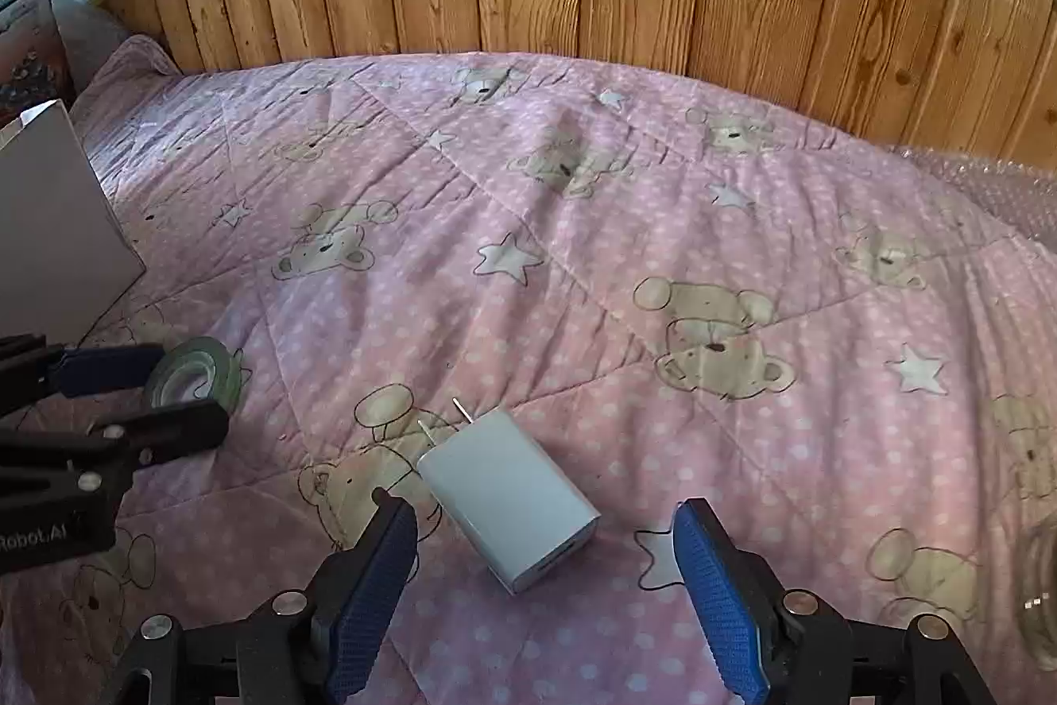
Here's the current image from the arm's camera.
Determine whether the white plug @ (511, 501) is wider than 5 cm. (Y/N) N
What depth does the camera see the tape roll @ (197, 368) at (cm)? around 16.1 cm
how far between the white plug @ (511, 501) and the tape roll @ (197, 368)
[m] around 0.142 m
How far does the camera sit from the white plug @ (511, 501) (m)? around 0.119 m
